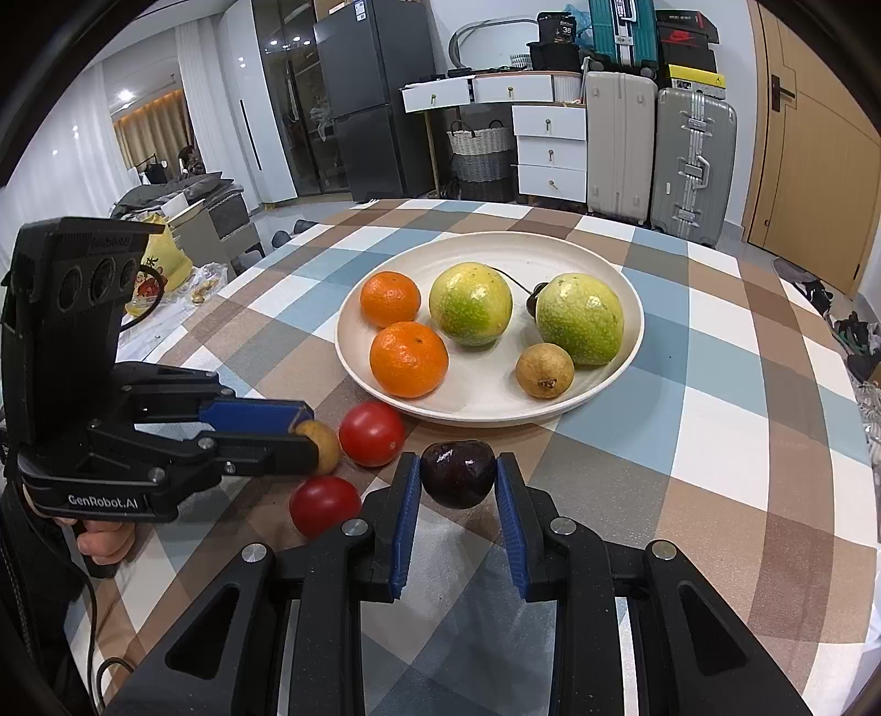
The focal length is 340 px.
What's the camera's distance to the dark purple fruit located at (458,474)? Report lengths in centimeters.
Depth: 11.3 cm.
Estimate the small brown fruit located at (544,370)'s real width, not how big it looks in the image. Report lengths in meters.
Probably around 0.029 m.
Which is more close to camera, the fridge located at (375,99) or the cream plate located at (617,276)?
The cream plate is nearer.
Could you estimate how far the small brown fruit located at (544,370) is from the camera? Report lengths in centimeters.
16.0 cm.
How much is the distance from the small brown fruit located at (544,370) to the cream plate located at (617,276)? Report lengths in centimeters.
About 11.1 cm, straight-line.
